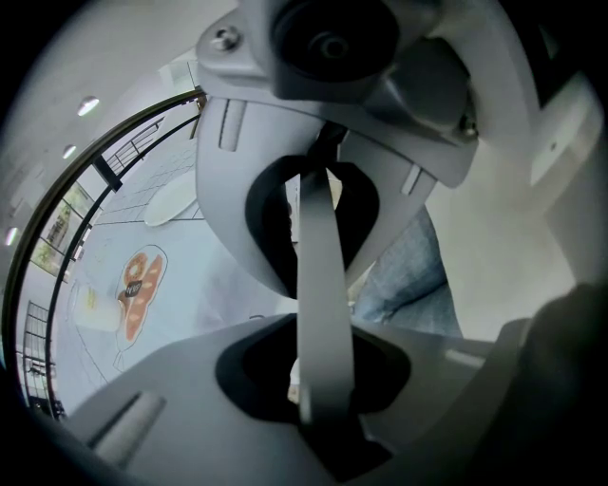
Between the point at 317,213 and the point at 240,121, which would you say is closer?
the point at 240,121

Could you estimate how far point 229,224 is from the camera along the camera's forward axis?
67mm

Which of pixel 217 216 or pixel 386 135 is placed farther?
pixel 217 216

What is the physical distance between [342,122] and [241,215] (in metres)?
0.06

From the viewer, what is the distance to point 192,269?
140 mm

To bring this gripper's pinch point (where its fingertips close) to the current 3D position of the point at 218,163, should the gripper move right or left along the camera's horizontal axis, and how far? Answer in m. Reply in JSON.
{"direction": "left", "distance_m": 0.044}

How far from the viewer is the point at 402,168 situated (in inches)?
2.11

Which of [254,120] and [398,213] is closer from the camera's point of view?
[254,120]

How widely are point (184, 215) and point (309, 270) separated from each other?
238 mm

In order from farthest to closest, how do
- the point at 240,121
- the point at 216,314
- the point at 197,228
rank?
the point at 197,228 > the point at 216,314 > the point at 240,121

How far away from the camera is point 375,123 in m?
0.04

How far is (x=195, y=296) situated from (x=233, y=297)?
0.141 feet

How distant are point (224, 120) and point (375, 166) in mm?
62

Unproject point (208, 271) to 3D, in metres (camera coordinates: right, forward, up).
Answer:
(-0.109, 0.139, -0.032)

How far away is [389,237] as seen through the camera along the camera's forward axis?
0.08m

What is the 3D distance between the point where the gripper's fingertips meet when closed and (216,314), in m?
0.10

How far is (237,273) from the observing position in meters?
0.14

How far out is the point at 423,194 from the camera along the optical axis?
61 millimetres

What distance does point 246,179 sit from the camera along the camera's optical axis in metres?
0.05

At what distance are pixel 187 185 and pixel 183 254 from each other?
164 millimetres

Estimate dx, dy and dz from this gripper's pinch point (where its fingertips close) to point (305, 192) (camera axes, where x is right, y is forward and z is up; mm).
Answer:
(-9, -31, 82)

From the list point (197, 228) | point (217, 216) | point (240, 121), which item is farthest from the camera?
point (197, 228)

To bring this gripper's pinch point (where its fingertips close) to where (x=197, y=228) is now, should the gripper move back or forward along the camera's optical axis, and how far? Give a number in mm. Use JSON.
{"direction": "forward", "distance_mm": 61}

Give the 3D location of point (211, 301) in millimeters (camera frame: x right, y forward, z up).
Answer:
(-96, 122, -59)

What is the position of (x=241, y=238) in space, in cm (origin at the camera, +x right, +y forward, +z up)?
(-3.5, 7.3, 0.2)

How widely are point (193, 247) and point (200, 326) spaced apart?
9.8 centimetres

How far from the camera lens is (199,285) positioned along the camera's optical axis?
0.13 meters
